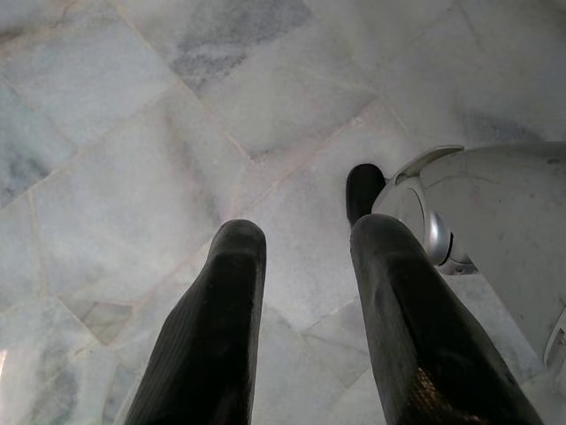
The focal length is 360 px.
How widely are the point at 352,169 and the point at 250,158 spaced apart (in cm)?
18.2

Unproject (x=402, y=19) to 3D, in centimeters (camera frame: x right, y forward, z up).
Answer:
(20.2, 61.6, 33.0)

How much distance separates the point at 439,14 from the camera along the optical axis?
0.613m

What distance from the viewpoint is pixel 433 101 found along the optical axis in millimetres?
623

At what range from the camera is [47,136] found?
0.655 meters

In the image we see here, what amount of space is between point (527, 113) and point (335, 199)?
365mm

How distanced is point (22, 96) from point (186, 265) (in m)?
0.427

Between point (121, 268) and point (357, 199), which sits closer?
point (357, 199)

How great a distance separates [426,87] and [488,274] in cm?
52.3

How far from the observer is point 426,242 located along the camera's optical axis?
0.275m

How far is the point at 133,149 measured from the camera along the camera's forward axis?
0.651 meters

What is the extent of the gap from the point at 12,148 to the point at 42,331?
349mm

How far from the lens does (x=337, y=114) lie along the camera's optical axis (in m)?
0.630

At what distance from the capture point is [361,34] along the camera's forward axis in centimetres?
62.0

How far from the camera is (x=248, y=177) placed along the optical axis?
64.6 centimetres

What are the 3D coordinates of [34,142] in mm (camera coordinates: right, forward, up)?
(-462, 657, 125)

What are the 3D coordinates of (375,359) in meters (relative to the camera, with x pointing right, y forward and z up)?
(0.019, 0.077, -0.032)

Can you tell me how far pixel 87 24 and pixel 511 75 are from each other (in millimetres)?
751

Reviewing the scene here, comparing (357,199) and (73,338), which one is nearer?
(357,199)

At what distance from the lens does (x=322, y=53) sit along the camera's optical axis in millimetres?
625
